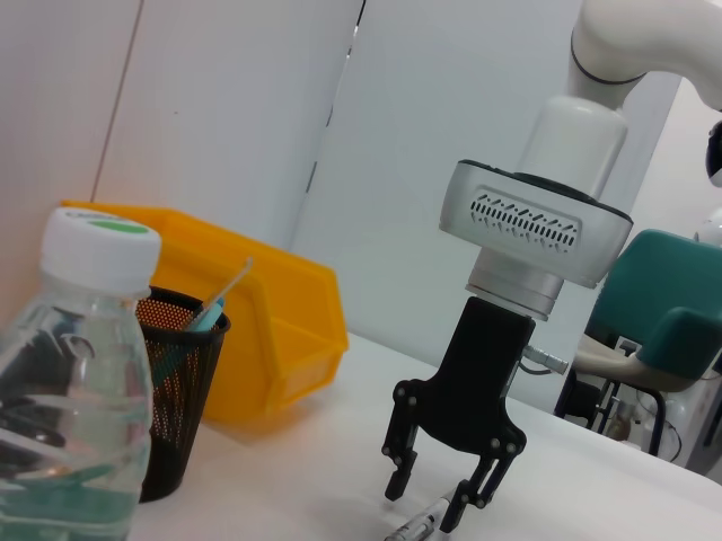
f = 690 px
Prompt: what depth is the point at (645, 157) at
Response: ~31.7 inches

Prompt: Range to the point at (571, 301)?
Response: ~33.2 inches

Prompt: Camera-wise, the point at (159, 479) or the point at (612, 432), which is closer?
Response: The point at (159, 479)

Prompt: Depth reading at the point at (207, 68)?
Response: ~25.7 inches

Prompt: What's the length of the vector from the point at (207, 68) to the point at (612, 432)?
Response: ~83.7 inches

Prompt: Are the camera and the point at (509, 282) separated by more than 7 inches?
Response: Yes

